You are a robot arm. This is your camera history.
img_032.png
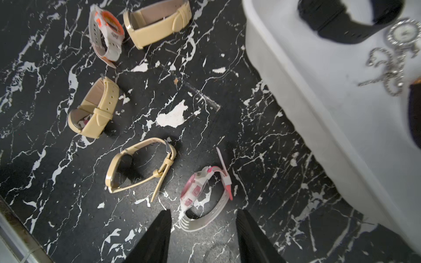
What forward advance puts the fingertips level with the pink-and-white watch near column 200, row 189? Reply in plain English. Still 3.6 cm.
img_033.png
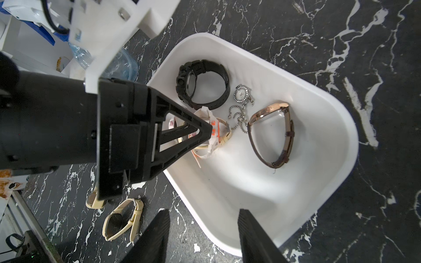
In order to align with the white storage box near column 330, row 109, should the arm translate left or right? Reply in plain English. The white storage box near column 330, row 109? right.
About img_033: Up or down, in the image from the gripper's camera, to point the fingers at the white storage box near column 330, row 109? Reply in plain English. Up, in its own frame.
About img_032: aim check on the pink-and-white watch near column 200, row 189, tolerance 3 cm Yes
